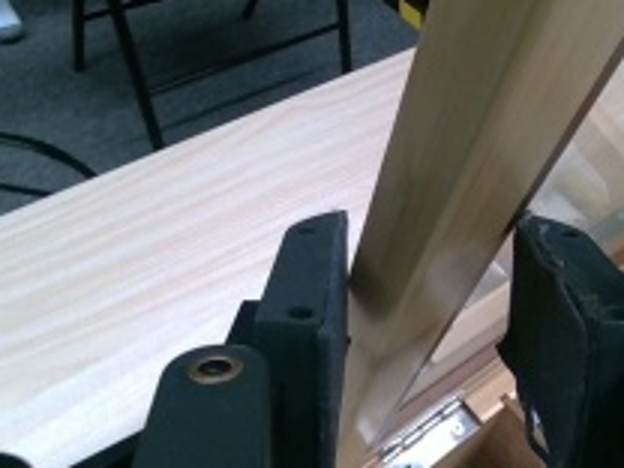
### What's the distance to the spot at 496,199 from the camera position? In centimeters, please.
8.7

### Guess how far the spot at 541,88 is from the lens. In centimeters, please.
7.0

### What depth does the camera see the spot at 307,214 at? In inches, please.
15.5

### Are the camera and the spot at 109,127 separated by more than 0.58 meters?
Yes.

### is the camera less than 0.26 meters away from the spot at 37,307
No.

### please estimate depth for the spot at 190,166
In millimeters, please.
419

